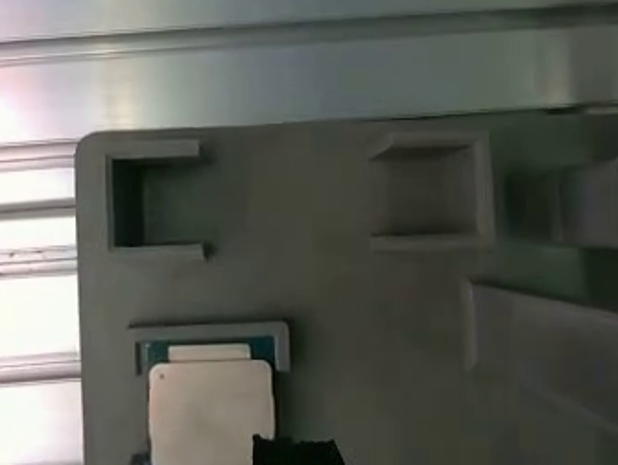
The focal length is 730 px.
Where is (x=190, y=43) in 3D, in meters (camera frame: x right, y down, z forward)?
(-0.045, -0.072, 0.273)

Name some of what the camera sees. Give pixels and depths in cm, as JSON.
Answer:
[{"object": "cpu", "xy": [211, 417], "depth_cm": 25.3}]

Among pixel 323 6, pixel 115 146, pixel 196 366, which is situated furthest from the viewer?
pixel 323 6

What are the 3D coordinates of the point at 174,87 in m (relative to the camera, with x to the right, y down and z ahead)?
(-0.051, -0.055, 0.270)

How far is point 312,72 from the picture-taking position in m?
0.276

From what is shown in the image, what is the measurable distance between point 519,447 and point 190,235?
14.5 centimetres

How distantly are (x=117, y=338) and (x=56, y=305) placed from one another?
0.089ft

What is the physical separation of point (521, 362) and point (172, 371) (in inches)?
4.50

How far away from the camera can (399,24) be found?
0.281 meters

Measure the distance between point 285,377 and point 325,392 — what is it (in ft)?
0.052

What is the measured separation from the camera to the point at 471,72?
282 mm

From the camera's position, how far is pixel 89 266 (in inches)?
10.34

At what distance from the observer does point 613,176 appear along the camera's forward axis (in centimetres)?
24.2

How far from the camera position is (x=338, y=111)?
277 mm

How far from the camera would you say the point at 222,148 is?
268mm

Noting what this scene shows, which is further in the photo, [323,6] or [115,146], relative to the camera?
[323,6]

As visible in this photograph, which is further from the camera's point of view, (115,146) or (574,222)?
(574,222)

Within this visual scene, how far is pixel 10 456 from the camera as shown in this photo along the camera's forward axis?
0.266m
